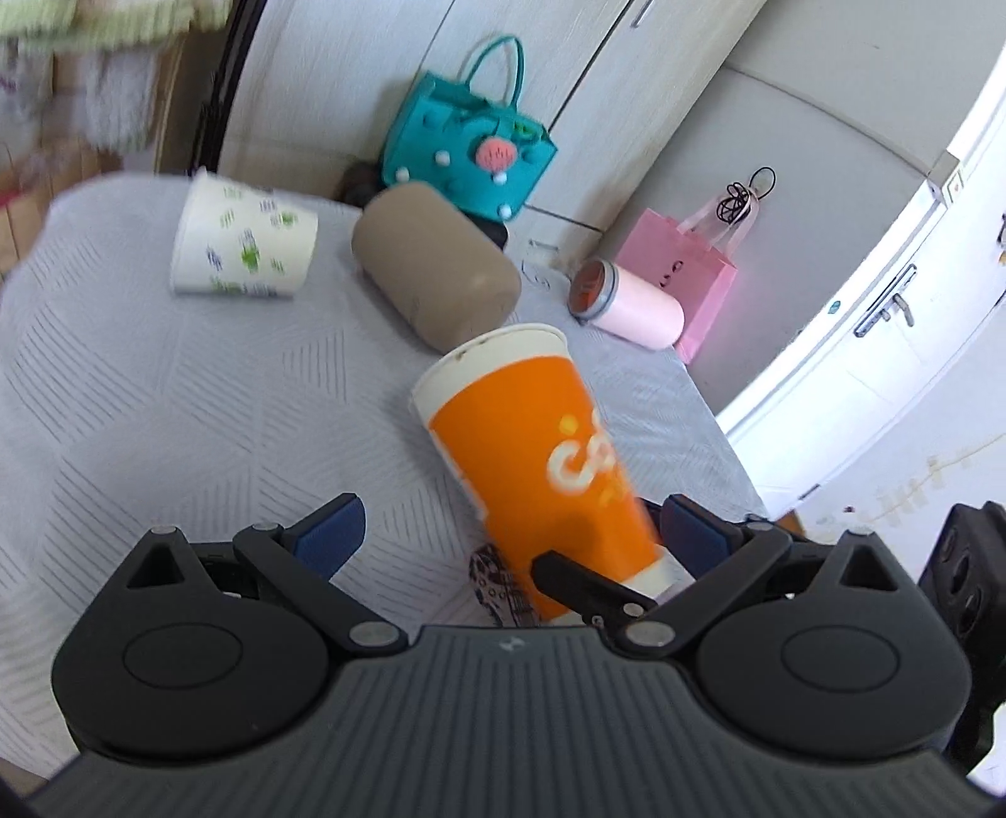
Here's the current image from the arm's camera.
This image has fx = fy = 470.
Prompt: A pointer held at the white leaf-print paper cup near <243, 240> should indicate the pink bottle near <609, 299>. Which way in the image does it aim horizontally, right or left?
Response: right

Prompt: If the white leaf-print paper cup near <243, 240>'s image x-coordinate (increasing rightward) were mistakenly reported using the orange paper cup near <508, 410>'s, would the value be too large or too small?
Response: too large

